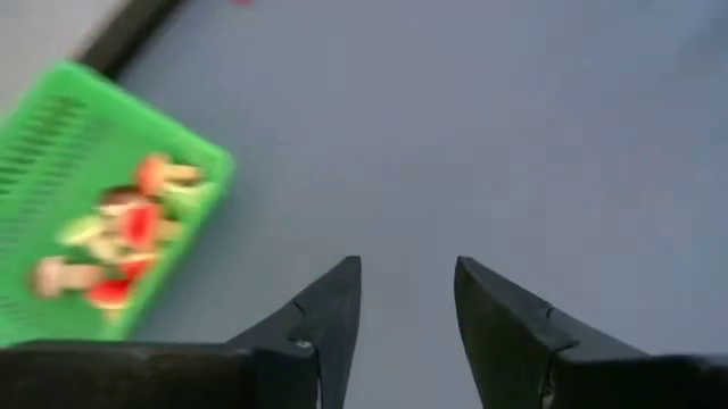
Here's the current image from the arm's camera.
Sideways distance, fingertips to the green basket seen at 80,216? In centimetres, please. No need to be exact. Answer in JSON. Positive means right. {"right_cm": -20}
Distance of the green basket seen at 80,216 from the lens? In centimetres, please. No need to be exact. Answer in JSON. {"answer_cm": 24}
